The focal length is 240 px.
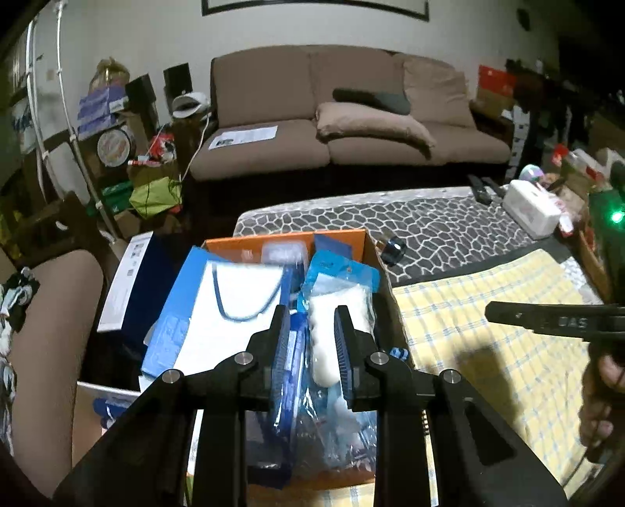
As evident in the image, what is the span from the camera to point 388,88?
1.27 meters

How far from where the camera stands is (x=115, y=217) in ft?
3.39

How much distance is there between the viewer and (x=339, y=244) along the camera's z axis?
12.50 inches

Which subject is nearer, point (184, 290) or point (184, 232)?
point (184, 290)

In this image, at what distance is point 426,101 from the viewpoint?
125.1cm

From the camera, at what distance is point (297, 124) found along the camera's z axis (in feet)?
3.74

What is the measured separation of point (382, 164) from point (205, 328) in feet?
3.31

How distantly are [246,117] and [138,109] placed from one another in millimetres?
732

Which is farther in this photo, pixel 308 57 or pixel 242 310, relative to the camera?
pixel 308 57

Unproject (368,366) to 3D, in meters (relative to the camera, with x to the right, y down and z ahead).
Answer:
(0.019, 0.037, 0.071)

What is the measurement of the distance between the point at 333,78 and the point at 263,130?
62.5 cm

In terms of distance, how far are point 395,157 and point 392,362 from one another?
105.7 centimetres

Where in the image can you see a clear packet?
(332, 351)

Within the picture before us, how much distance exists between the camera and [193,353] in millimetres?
179

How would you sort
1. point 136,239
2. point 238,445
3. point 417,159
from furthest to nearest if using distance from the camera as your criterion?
1. point 417,159
2. point 136,239
3. point 238,445

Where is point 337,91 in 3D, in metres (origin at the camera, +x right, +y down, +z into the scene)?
(0.136, -0.808, 1.014)

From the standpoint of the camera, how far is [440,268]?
394 millimetres

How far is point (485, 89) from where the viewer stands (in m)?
1.38
